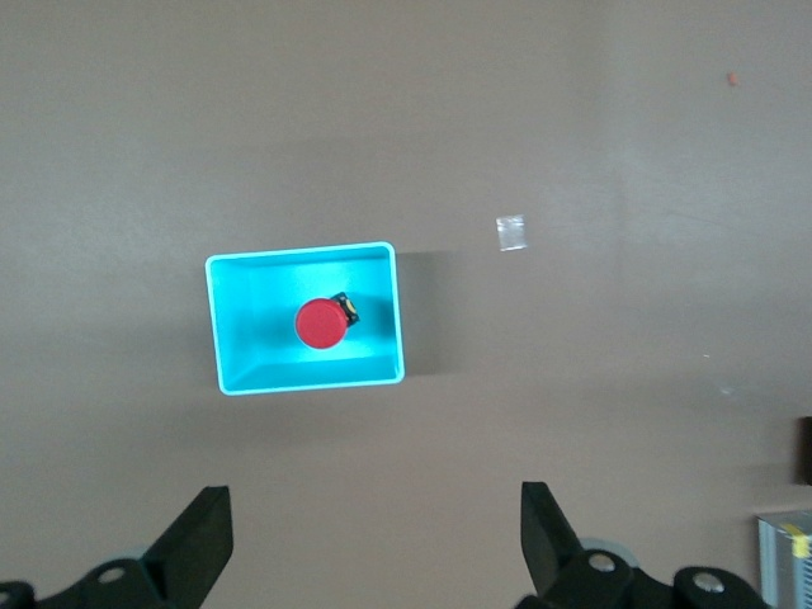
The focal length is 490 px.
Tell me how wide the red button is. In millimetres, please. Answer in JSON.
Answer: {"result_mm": 38}
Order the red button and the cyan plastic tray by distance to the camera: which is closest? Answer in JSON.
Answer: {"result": "red button"}
